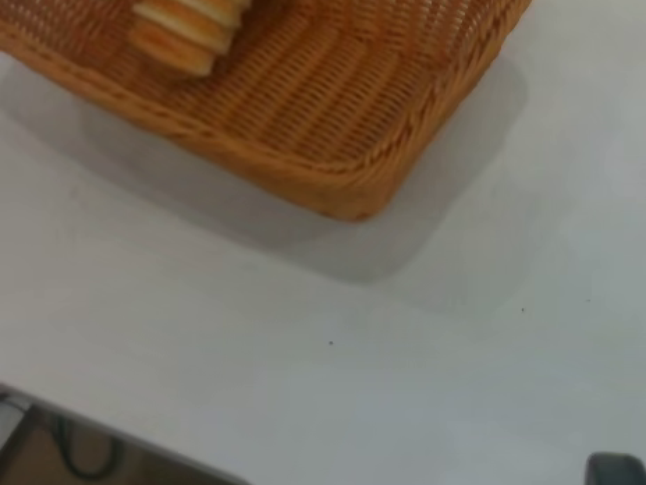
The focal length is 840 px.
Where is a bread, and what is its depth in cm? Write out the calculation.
Position in the image: (164, 46)
Edge pixels: (131, 31), (211, 71)
Apparent size = √((211 - 131)² + (71 - 31)²) = 89 px
Physical size ≈ 5.2 cm
Distance = focal length · physical size / apparent size = 840 · 5.2 / 89 = 49.1 cm
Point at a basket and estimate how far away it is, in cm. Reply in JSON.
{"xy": [354, 59], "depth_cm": 54.9}
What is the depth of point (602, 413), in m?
0.45
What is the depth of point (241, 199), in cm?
50.7
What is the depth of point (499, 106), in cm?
54.4
